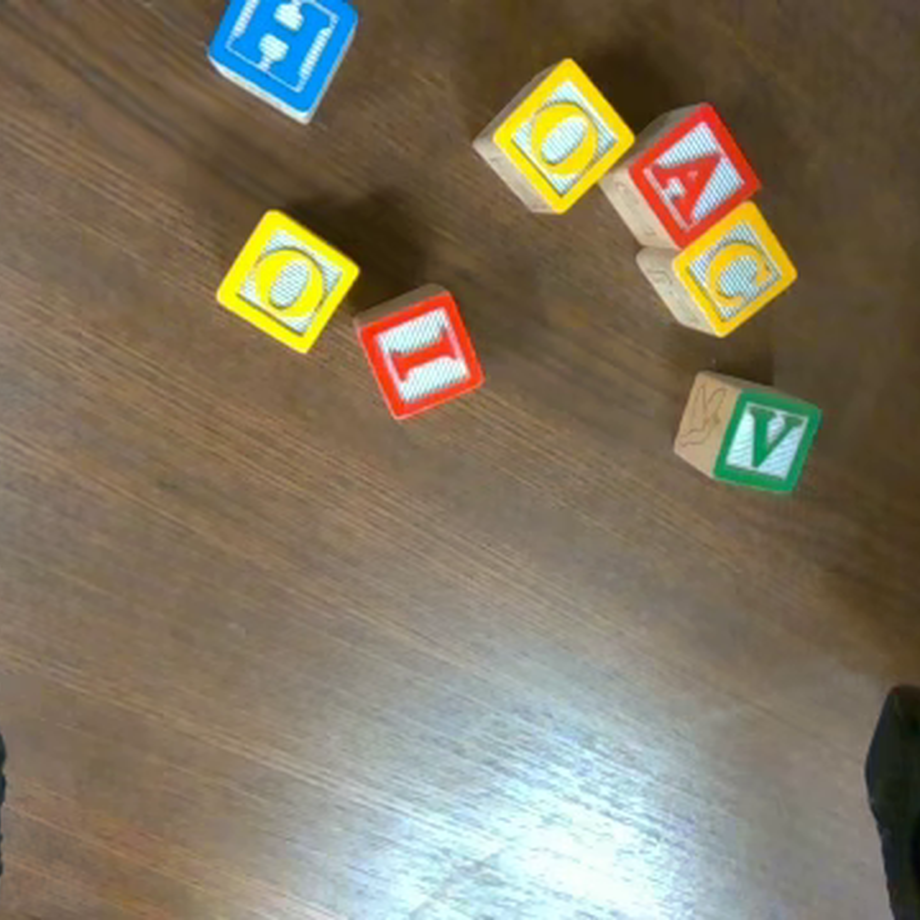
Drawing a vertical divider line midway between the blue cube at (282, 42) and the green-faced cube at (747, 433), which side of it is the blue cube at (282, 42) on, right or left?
left
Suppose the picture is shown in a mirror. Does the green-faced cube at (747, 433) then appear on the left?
yes
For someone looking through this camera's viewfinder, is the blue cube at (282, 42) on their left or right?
left
